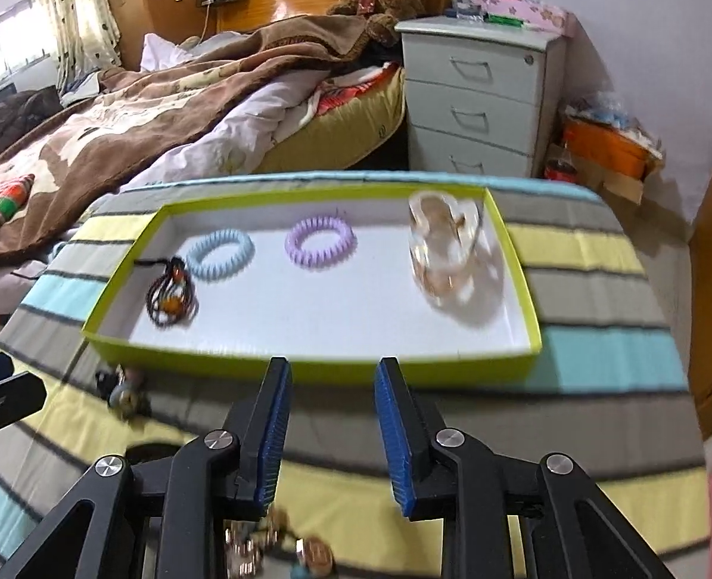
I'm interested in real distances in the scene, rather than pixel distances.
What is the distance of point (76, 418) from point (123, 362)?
56 millimetres

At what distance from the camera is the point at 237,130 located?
0.62m

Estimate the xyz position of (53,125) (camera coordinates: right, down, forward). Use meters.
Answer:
(-1.446, -0.786, 1.180)

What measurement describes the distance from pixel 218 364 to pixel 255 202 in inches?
5.95

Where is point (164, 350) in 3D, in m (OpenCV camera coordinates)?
(-0.106, 0.035, 0.183)

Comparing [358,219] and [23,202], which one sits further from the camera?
[23,202]

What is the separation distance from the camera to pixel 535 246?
0.860 feet

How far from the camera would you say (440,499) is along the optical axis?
0.07m

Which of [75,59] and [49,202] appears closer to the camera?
[49,202]

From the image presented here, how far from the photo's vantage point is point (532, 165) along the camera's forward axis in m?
0.84

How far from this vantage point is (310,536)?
142mm

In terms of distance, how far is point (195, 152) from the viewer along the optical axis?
0.57 meters

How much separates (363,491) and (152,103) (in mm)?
1280

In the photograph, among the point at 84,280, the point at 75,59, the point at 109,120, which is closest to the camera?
the point at 84,280

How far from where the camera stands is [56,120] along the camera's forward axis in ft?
3.89

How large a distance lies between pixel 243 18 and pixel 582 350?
7.114 ft

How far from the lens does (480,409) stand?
0.593 ft
